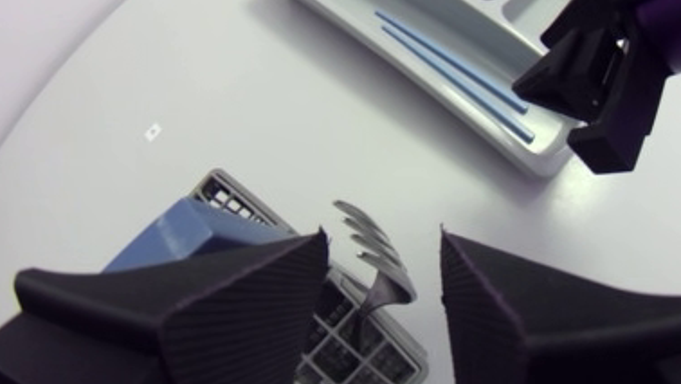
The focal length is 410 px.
Question: Estimate the camera's range to the surface at (121, 60). Reply in plain English.
Answer: 450mm.

Question: Can you estimate how far the surface at (487, 231) is from the surface at (379, 363)? Reply in plain English.
Answer: Looks like 157mm.

Question: Is the surface at (379, 363) at a shallower depth than the surface at (487, 231)?
Answer: Yes.

Question: Which one is closer to the lens, the surface at (631, 35) or the surface at (561, 47), in this image? Reply in plain English.
Answer: That would be the surface at (631, 35).

Question: For the log: distance between the surface at (121, 60) and the surface at (561, 47)? Reply in plain English.
Answer: That's roughly 493mm.

